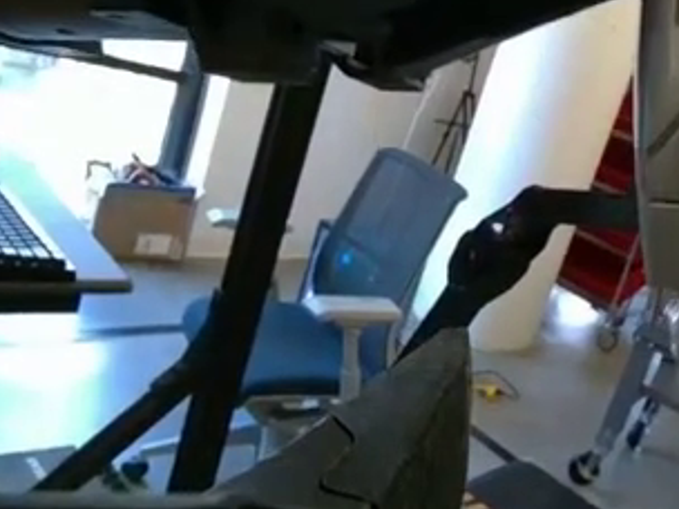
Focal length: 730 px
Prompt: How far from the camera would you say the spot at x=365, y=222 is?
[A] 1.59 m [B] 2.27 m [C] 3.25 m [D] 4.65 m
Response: B

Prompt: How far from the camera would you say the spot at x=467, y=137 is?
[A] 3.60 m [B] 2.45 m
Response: A

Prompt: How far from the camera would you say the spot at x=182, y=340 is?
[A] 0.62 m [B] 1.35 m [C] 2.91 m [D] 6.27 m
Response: C

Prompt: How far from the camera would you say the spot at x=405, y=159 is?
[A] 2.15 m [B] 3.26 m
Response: A

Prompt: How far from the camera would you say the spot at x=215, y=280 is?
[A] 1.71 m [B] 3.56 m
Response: B

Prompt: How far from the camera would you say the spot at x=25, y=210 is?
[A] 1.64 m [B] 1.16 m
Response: B

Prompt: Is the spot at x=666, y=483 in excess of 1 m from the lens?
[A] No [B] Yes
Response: B

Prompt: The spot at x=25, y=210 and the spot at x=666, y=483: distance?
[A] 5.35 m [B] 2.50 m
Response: B

